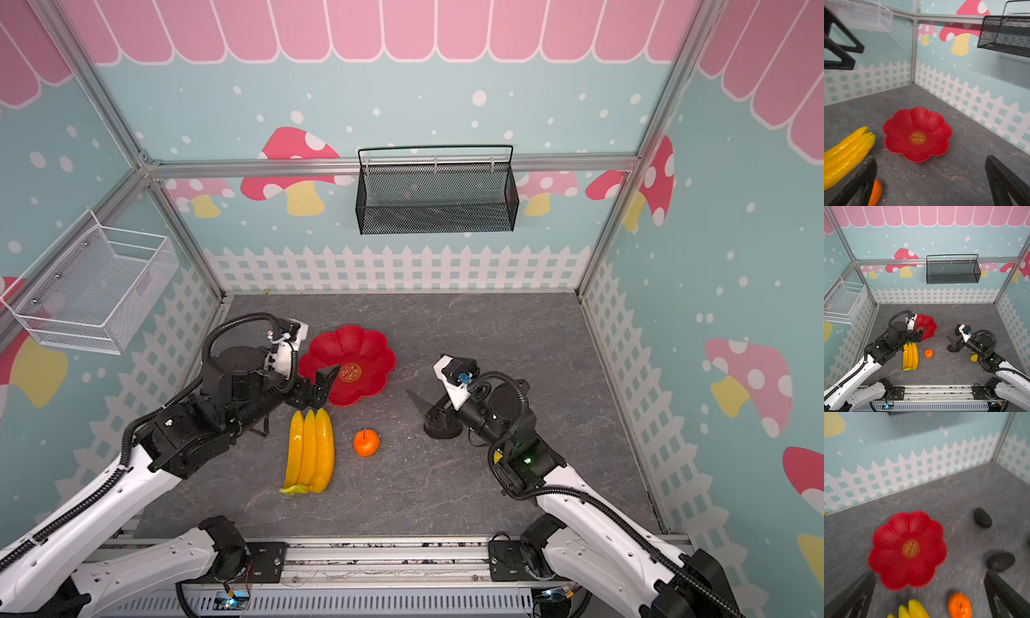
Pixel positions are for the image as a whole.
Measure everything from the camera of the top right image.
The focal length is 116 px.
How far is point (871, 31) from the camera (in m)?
0.630
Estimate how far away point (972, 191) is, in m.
0.326
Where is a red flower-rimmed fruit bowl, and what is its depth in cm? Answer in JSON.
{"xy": [929, 121], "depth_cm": 51.4}
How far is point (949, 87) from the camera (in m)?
0.719
